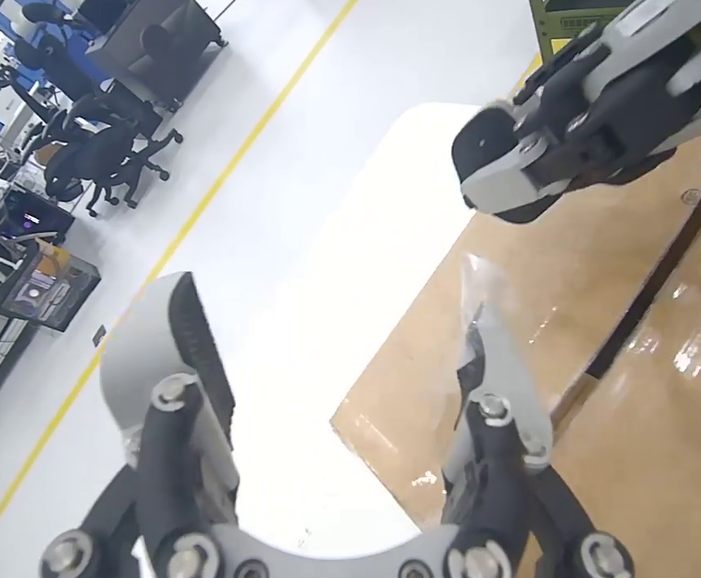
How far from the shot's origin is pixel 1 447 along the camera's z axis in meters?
2.314

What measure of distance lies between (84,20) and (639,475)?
4118 millimetres

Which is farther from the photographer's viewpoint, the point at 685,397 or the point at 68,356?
the point at 68,356

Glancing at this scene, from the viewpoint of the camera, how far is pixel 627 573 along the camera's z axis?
6.7 cm

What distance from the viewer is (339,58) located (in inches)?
86.08

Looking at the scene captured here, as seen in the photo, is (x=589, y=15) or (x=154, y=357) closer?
(x=154, y=357)

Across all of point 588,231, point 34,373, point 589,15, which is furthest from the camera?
point 34,373

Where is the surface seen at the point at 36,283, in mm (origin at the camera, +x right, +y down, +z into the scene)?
(-2029, -41, 2385)

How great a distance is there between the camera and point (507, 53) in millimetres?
1529

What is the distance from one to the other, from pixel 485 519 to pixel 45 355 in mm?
3277

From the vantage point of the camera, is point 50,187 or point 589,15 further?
point 50,187

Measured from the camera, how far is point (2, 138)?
3.748 meters

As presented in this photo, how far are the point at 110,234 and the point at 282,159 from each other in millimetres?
1687

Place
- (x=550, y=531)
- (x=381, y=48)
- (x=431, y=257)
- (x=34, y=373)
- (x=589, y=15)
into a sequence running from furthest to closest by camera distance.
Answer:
1. (x=34, y=373)
2. (x=381, y=48)
3. (x=589, y=15)
4. (x=431, y=257)
5. (x=550, y=531)

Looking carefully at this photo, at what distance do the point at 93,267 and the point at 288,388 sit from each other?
8.865 ft

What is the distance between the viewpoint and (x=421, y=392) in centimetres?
24.2

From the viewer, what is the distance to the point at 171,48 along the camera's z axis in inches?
120.99

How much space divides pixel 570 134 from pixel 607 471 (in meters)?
0.148

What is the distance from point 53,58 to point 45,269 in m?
1.349

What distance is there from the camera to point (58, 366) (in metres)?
2.340

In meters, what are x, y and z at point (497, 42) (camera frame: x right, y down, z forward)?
(0.590, -0.992, 1.582)

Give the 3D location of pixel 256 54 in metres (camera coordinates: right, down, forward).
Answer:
(-0.689, -1.724, 2.854)

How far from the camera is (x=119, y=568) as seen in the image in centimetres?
6.6
